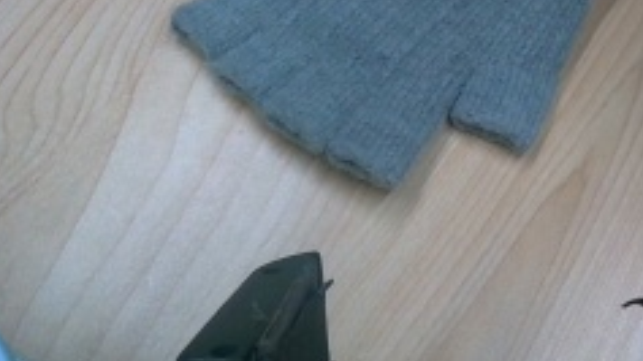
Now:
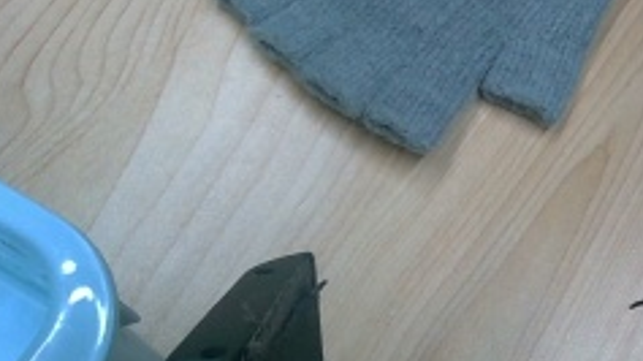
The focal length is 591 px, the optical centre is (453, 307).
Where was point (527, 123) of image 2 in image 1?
[500, 150]
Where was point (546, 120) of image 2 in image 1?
[519, 147]
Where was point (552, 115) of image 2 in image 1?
[524, 142]
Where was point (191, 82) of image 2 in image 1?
[150, 121]
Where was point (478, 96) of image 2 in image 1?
[448, 124]
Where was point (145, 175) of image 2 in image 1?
[103, 220]
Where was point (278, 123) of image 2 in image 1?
[240, 160]
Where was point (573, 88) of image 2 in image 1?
[547, 111]
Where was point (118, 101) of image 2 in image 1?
[74, 144]
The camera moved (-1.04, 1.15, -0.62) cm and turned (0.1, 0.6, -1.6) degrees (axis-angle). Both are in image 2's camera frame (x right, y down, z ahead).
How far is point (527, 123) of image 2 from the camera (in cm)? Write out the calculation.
Match in image 1: (500, 150)
Lens distortion: small
Without the rotation = (500, 150) rotated by (-0.1, -0.6, 1.6) degrees = (498, 153)
Parallax in y = 153 − 123 = 30 px
Pixels from centre = 153 − 307 = -154 px
Depth = (focal length × move down − pixels from centre × move ahead) / parallax = (591 × 1.15 − (-154) × (-0.62)) / 30 = (679.65 − 95.48) / 30 = 584.17 / 30 = 19.5 cm
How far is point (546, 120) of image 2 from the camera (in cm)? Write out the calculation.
Match in image 1: (519, 147)
Lens distortion: small
Without the rotation = (519, 147) rotated by (-0.1, -0.6, 1.6) degrees = (517, 150)
Parallax in y = 150 − 120 = 30 px
Pixels from centre = 150 − 307 = -157 px
Depth = (focal length × move down − pixels from centre × move ahead) / parallax = (591 × 1.15 − (-157) × (-0.62)) / 30 = (679.65 − 97.34) / 30 = 582.31 / 30 = 19.4 cm
